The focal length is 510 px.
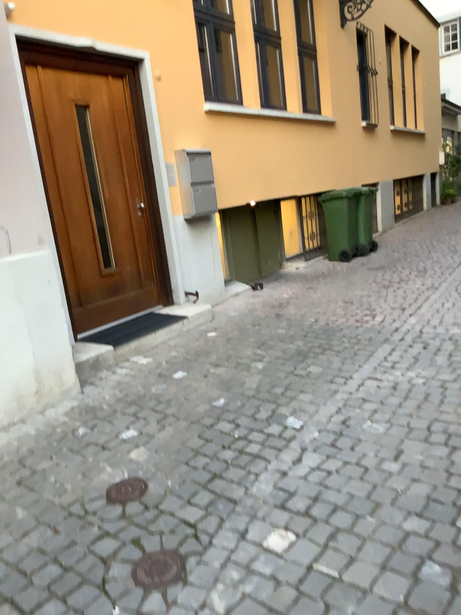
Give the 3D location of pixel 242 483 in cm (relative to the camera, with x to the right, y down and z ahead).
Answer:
(6, 83, 231)

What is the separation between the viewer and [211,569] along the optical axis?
182 centimetres

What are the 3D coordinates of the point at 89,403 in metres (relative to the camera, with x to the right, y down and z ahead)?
(-0.89, 0.65, 3.21)

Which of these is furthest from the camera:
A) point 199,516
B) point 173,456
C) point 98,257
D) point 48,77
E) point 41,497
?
point 98,257

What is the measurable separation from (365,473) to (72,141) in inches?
135

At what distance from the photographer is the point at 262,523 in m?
2.02

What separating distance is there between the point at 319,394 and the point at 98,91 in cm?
321

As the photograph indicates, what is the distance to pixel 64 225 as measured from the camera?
4.19 m

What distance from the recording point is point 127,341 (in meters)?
4.22

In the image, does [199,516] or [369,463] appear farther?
[369,463]

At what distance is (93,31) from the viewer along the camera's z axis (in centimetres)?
414

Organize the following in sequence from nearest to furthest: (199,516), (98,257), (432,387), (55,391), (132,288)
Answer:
1. (199,516)
2. (432,387)
3. (55,391)
4. (98,257)
5. (132,288)

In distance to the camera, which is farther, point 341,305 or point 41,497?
point 341,305

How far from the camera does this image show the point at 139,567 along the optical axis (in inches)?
72.8

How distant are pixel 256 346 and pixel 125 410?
1.31 m

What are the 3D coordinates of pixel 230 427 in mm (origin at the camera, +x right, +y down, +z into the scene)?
(6, 702, 2816)

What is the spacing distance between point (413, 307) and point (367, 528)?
315 cm

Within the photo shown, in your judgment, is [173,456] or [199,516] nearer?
[199,516]

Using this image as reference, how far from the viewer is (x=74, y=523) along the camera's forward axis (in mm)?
2105

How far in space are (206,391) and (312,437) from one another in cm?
87

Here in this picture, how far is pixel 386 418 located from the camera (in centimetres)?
274

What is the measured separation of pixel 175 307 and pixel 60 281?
1.73 meters

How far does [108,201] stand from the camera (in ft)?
15.0
